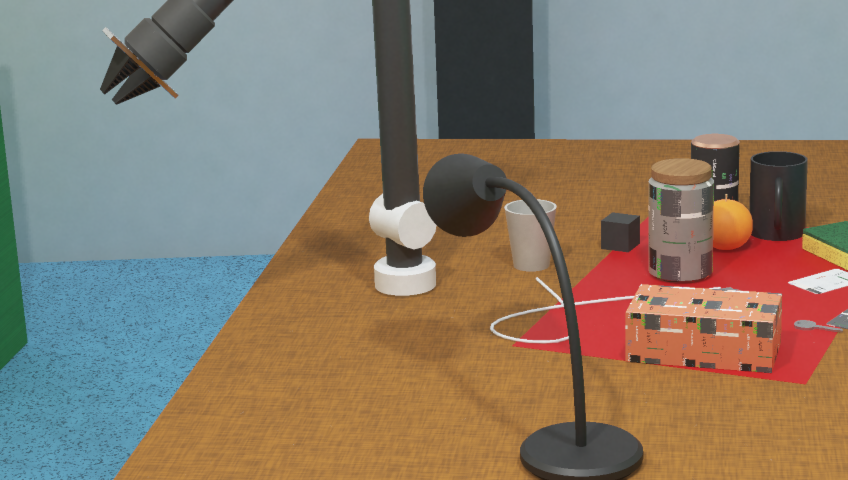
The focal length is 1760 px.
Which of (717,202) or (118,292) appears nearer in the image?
(717,202)

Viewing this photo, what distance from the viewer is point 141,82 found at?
1.955 metres

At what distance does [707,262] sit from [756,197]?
19.3 cm

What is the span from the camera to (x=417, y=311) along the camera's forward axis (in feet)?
7.159

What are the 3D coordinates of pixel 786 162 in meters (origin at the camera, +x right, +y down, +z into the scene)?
(0.500, -0.107, 2.423)

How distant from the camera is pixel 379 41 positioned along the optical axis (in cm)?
214.7

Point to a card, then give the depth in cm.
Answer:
[823, 281], 222.6 cm

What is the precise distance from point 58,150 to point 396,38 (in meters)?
2.695

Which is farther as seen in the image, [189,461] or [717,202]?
[717,202]

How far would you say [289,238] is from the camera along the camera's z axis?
8.135 feet

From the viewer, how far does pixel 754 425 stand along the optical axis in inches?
71.85

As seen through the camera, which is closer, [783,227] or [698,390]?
[698,390]

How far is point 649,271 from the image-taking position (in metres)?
2.267

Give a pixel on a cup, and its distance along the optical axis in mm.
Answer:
(528, 235), 2286 mm

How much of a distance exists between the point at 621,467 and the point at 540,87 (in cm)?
296.8

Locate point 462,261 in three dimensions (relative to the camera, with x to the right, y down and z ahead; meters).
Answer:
(0.052, 0.029, 2.357)

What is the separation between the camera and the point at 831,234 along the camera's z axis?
7.591 ft

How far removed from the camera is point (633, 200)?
2590 millimetres

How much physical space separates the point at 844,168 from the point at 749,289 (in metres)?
0.576
